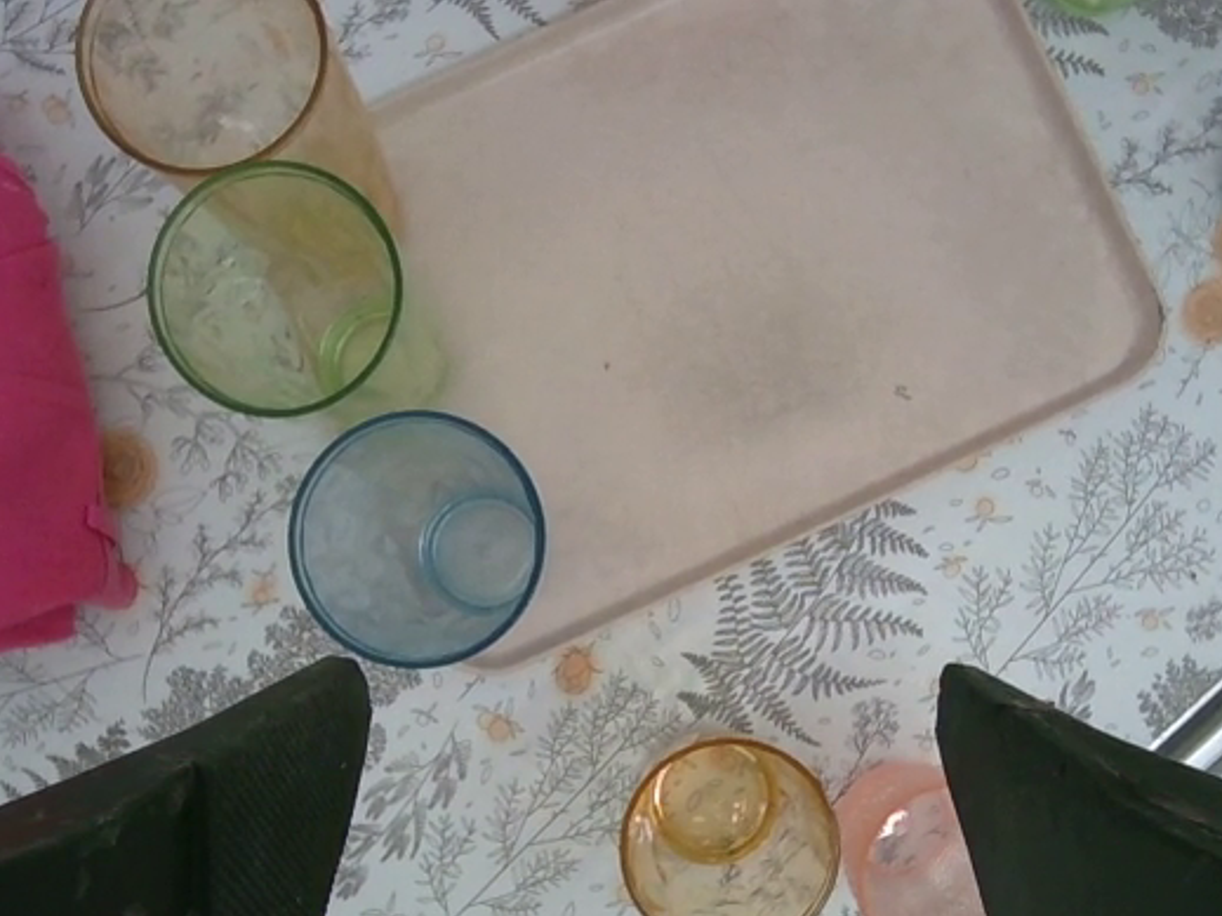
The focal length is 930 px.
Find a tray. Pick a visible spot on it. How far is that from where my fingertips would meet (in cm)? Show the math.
Where the fingertips would meet: pixel (648, 681), depth ≈ 14.9 cm
Tray: pixel (792, 257), depth ≈ 44.0 cm
Ahead = object depth - fingertip depth = 44.0 - 14.9 = 29.1 cm
Right of the fingertips ≈ 7.1 cm
Down from the fingertips ≈ -16.6 cm
Straight-line distance = √(ahead² + right² + down²) = √(29.1² + 7.1² + (-16.6)²) = 34.2 cm
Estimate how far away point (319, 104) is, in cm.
30.4
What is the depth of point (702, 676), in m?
0.439
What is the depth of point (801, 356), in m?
0.439
